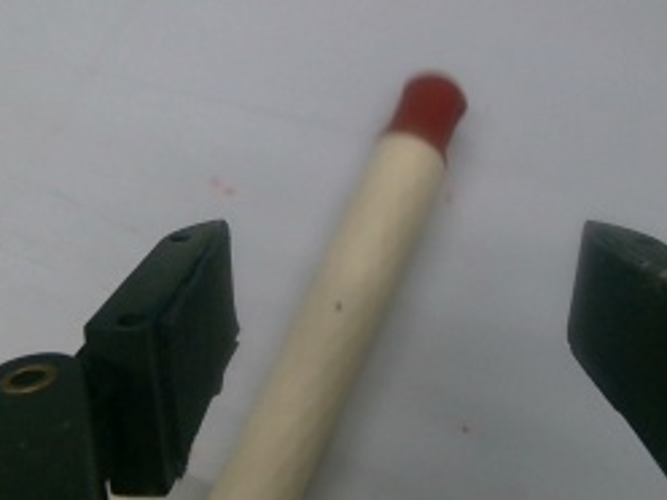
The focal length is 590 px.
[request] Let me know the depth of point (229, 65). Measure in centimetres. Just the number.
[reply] 22
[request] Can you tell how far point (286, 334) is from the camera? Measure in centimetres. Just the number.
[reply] 17
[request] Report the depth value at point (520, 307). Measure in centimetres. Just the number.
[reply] 17
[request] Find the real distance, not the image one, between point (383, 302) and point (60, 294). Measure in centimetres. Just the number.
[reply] 10
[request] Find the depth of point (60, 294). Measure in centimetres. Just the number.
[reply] 18
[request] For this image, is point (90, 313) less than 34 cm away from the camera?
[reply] yes
